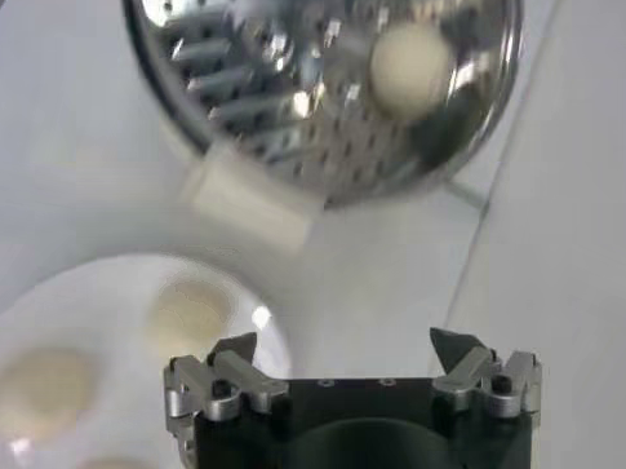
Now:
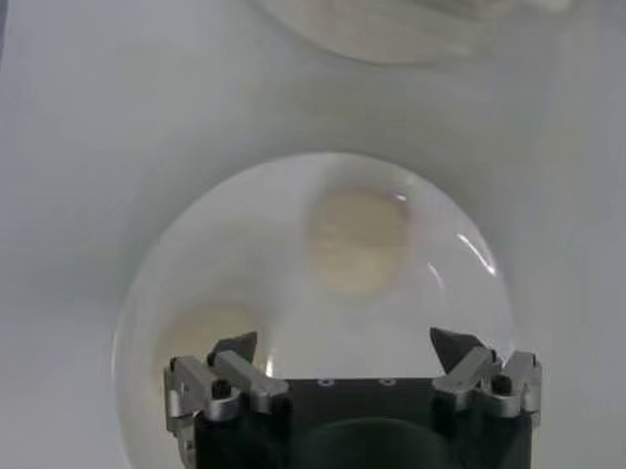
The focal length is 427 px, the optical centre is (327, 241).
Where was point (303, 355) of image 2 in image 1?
[119, 402]
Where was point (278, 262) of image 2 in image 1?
[117, 327]
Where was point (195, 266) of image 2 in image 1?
[47, 318]
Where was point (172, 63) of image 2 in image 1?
[76, 160]
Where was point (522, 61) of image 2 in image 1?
[352, 217]
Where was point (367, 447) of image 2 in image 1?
on the gripper
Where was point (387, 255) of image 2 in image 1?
[208, 338]
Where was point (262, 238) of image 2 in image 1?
[109, 307]
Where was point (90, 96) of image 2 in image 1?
[0, 169]
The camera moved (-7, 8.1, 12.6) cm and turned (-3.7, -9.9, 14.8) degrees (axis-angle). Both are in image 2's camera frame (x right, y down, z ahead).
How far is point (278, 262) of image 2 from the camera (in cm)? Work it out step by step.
In image 1: (117, 327)
Lens distortion: small
With the camera's turn undone = (117, 327) rotated by (3.7, 9.9, -14.8) degrees = (226, 332)
Disparity in y = 332 − 262 = 70 px
Pixels from centre = 332 − 241 = 91 px
Depth = (focal length × move down − pixels from centre × move ahead) ÷ disparity = (427 × 8.1 − 91 × 12.6) ÷ 70 = (3458.7 − 1146.6) ÷ 70 = 2312.1 ÷ 70 = 33.0 cm
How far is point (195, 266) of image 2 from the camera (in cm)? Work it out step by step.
In image 1: (47, 318)
Lens distortion: small
With the camera's turn undone = (47, 318) rotated by (3.7, 9.9, -14.8) degrees = (167, 338)
Disparity in y = 338 − 266 = 72 px
Pixels from centre = 338 − 241 = 97 px
Depth = (focal length × move down − pixels from centre × move ahead) ÷ disparity = (427 × 8.1 − 97 × 12.6) ÷ 72 = (3458.7 − 1222.2) ÷ 72 = 2236.5 ÷ 72 = 31.1 cm
